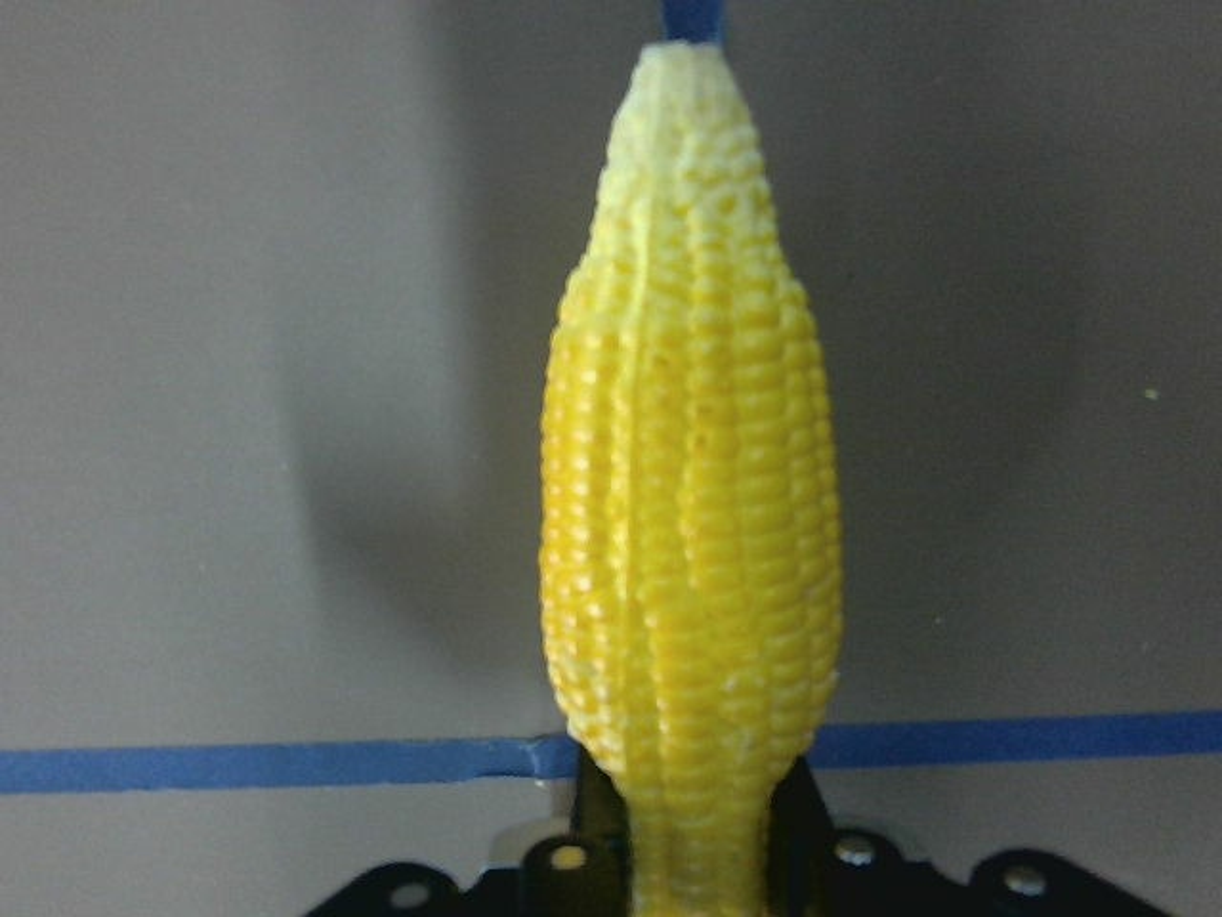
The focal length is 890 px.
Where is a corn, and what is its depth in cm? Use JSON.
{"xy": [690, 558], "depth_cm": 11.5}
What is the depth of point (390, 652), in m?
0.171
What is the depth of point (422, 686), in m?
0.173
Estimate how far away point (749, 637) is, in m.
0.117
